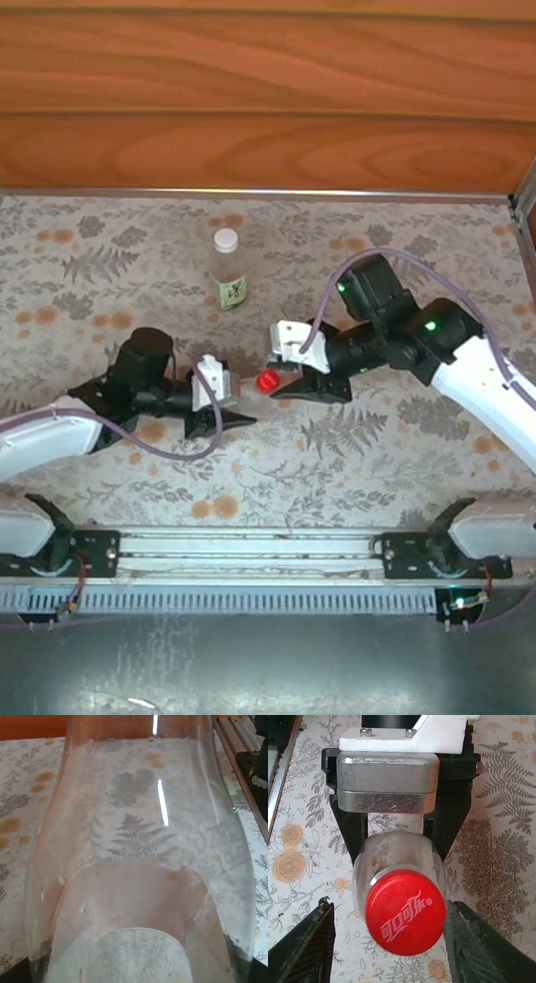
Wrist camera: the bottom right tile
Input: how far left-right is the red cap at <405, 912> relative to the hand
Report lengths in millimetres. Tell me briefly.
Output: Something like 5 millimetres right.
